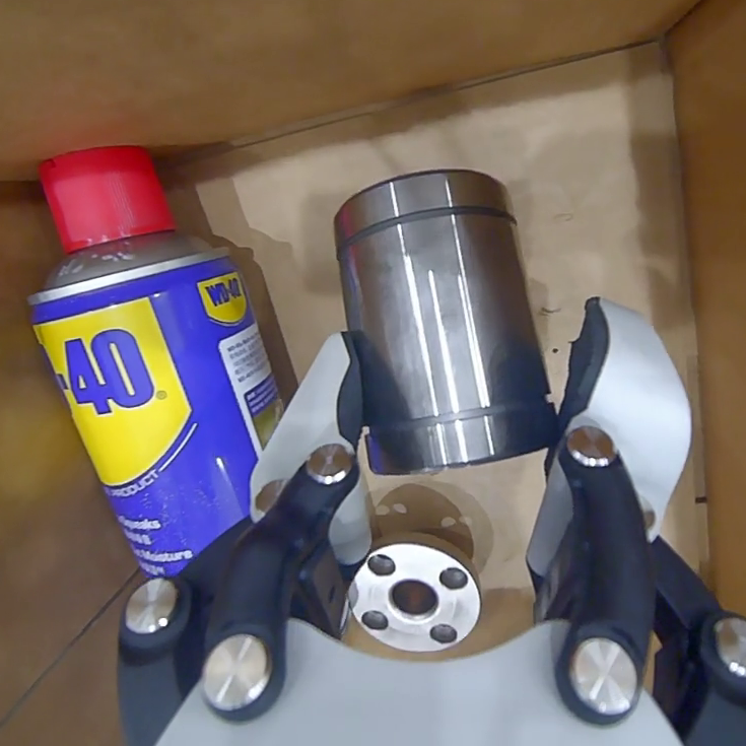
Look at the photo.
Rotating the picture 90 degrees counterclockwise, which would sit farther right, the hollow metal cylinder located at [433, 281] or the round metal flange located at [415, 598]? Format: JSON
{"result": "the round metal flange"}
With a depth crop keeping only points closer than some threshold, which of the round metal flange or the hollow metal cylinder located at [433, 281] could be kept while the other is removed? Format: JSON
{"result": "the hollow metal cylinder"}
